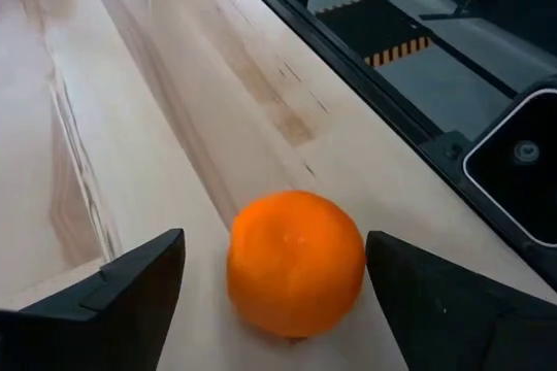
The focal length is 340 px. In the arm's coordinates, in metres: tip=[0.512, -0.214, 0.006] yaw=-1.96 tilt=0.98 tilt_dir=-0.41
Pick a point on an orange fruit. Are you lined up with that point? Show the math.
Orange fruit: at (296, 261)
Spot straight below the gripper: (282, 246)
Gap right in the image ≈ 0.001 m
Gap up in the image ≈ -0.011 m
Image right, in the arm's axes = (cos(yaw), sin(yaw)) = (cos(-1.96), sin(-1.96)) = (-0.379, -0.925)
Image up, in the arm's axes = (-sin(yaw), cos(yaw)) = (0.925, -0.379)
Move = gap right · image right + gap up · image up = 0.001 · (-0.379, -0.925) + (-0.011) · (0.925, -0.379) = (-0.011, 0.003) m
Target = tip + move = (0.512, -0.214) + (-0.011, 0.003) = (0.501, -0.211) m
Distance to move = √((-0.011)² + 0.003²) = 0.011 m
Lined up (within 0.02 m)? 0.011 < 0.02, so yes
